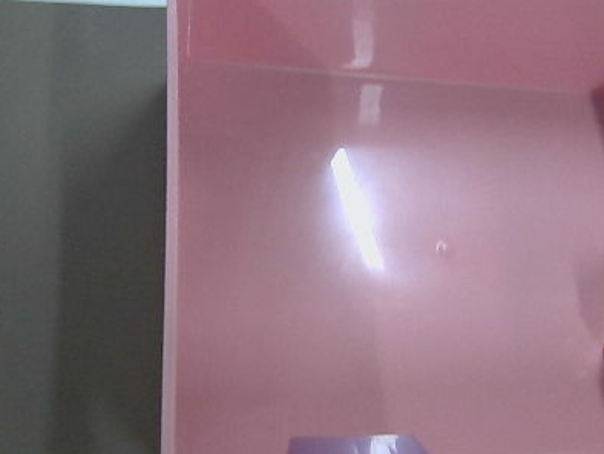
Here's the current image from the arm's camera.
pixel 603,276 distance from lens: 16.6 inches
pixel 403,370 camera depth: 14.7 inches
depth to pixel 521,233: 16.5 inches
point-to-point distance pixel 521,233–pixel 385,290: 3.8 inches
